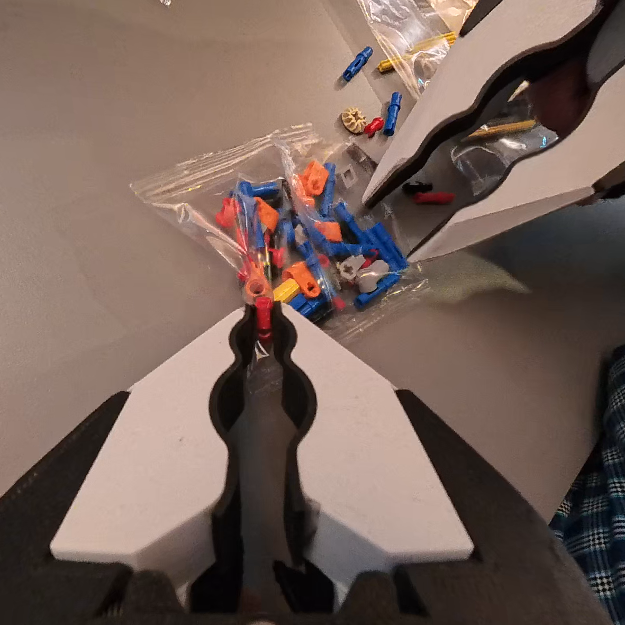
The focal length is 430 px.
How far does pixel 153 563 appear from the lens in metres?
0.058

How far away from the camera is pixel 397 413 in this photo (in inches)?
3.53

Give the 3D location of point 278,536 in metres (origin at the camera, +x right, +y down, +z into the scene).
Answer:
(-0.013, 0.078, 0.139)

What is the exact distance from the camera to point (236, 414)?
0.105 meters

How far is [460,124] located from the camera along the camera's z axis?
18.0 centimetres

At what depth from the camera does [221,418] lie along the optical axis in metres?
0.094

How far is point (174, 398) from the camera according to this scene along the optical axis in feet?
0.290

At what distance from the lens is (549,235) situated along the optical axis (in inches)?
10.93

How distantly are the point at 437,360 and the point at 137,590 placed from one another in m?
0.170

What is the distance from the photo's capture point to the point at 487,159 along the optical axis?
263 millimetres

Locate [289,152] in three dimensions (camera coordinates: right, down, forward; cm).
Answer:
(-1.2, -6.7, 19.1)

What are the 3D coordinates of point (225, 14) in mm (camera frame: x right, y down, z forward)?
(-40, -127, 195)

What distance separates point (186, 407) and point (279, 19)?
0.198 meters

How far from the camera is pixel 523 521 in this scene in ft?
0.226
